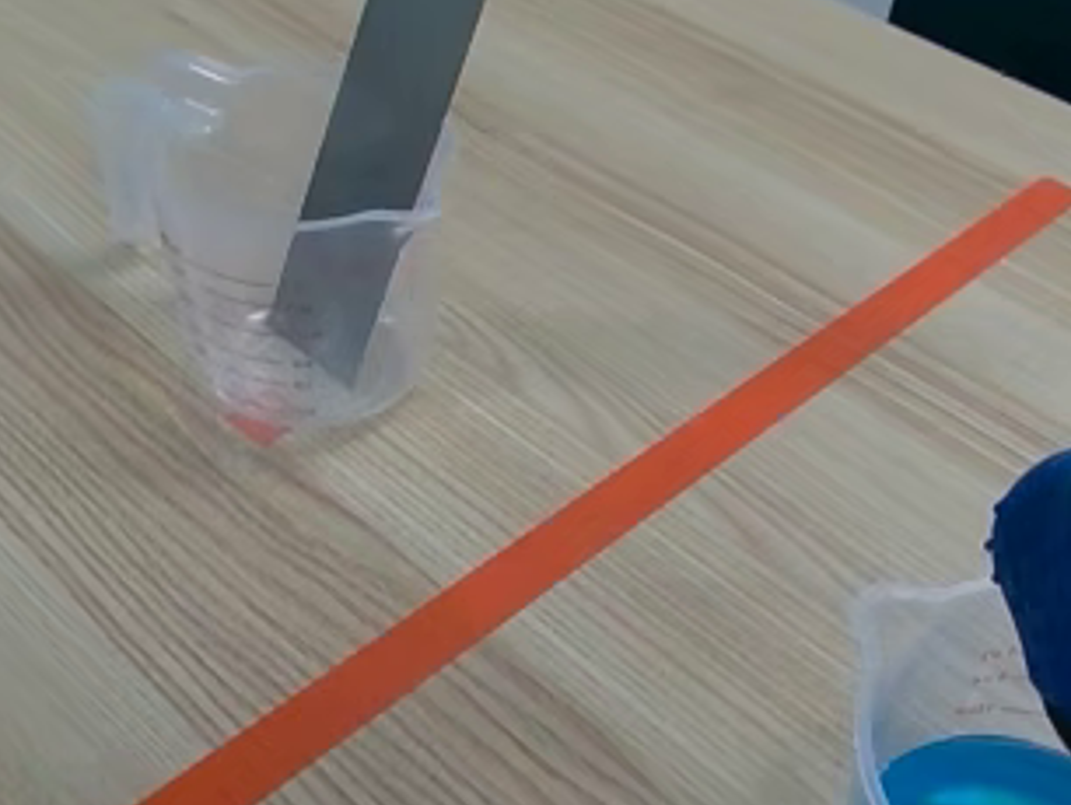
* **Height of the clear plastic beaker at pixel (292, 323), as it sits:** 87 millimeters
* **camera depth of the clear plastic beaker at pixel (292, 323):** 394 millimeters
